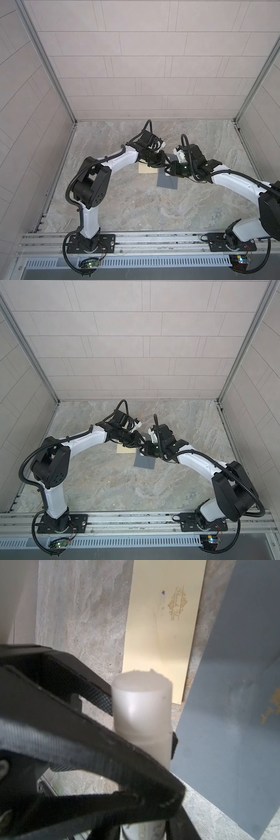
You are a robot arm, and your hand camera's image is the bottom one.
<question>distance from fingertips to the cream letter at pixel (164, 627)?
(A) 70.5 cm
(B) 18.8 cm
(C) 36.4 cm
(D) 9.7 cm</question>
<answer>B</answer>
